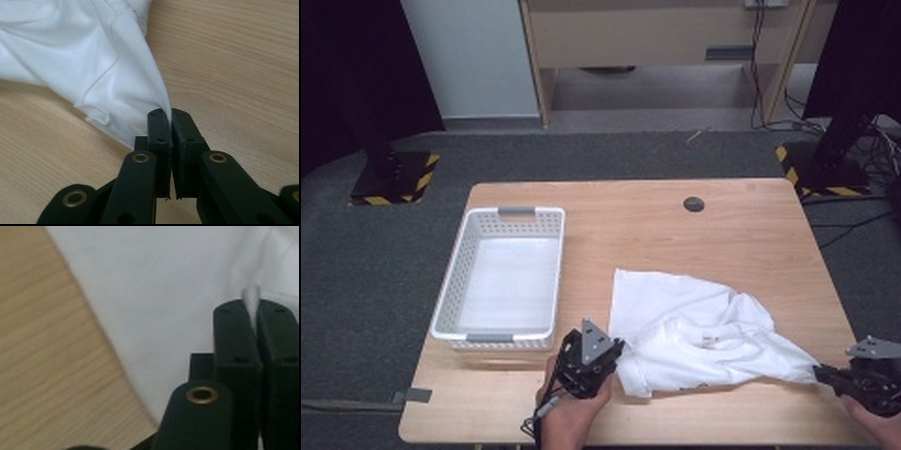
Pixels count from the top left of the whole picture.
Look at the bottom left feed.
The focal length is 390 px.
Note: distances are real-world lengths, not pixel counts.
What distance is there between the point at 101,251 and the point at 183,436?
18.0 centimetres

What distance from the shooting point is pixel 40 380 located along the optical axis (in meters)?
0.19

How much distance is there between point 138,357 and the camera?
7.42 inches

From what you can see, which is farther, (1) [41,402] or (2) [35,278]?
(2) [35,278]

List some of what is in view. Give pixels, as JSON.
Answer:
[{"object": "white cloth", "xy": [251, 293]}]

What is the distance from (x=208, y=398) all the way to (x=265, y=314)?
0.03 m

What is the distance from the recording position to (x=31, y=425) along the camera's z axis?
177 millimetres

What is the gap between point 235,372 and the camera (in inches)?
3.07

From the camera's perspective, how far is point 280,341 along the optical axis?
0.08 meters

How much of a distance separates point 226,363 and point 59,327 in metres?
0.14

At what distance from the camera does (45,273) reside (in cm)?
22.4

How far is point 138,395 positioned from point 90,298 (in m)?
0.06

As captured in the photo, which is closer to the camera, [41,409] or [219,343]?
[219,343]

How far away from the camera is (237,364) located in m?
0.08

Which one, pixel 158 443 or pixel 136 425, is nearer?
pixel 158 443

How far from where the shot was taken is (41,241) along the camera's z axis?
9.34 inches

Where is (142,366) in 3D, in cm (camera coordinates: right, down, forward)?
(-0.2, 1.3, 18.6)

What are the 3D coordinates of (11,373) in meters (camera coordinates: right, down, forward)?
(-0.062, 0.016, 0.192)
